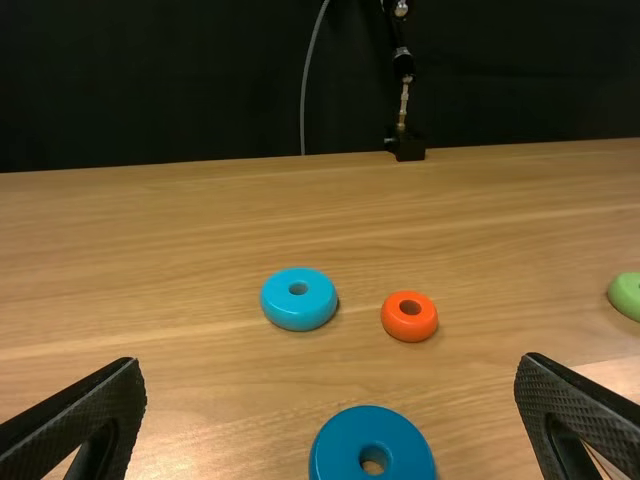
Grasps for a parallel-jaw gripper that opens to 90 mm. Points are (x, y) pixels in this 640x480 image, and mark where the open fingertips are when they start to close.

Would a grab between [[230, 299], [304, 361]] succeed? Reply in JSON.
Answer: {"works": false, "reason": "slips"}

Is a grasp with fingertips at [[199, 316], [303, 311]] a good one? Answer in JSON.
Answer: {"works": false, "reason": "finger_hits_object"}

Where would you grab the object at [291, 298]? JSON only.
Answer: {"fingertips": [[248, 306], [349, 303]]}

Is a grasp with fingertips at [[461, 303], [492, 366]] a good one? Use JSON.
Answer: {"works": false, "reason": "misses"}

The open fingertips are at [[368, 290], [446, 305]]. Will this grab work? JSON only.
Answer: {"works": false, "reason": "slips"}

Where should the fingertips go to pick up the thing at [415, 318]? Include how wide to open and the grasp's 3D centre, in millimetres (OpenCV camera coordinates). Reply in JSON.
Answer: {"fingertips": [[367, 313], [450, 332]], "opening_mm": 65, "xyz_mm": [66, 66, 304]}

